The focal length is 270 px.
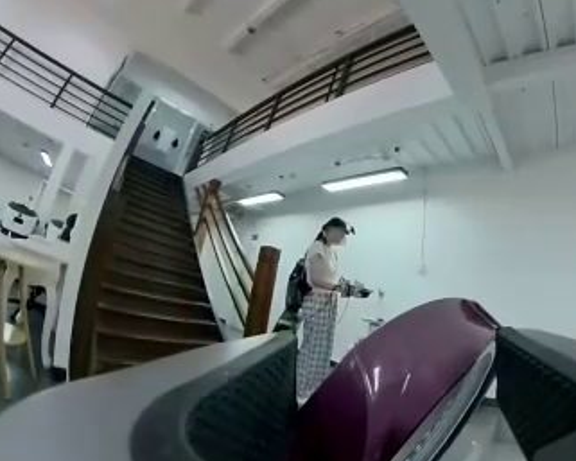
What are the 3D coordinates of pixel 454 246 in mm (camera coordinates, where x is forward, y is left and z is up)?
(2431, -1676, -205)

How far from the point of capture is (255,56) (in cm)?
657.9

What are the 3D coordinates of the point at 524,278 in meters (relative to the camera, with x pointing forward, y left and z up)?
(1.802, -2.049, -0.516)

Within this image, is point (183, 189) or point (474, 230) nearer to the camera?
point (474, 230)

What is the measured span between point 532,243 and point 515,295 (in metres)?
0.526

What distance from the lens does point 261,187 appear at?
16.563ft

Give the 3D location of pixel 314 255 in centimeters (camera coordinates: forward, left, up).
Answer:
(229.5, -21.5, -20.9)

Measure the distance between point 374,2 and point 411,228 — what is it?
15.120 ft

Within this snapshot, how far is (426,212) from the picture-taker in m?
2.797

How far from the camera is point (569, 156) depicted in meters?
1.580

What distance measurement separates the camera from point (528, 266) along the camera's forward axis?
179.5 cm

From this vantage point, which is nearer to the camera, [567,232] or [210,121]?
[567,232]

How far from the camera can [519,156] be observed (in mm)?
2012

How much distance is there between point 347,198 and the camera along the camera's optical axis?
3852mm

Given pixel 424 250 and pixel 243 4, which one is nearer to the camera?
pixel 424 250

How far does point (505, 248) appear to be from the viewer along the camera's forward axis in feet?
6.575

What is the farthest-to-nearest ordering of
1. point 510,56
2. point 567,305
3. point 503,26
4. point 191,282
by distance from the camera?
point 191,282
point 567,305
point 510,56
point 503,26

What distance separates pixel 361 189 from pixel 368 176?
2.856 feet

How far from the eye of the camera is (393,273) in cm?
295.5

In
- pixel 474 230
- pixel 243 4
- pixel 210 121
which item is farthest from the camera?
pixel 210 121

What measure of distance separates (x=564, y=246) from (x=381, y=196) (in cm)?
225.9

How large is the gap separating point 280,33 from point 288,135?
4346mm

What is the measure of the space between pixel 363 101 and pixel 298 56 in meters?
5.046
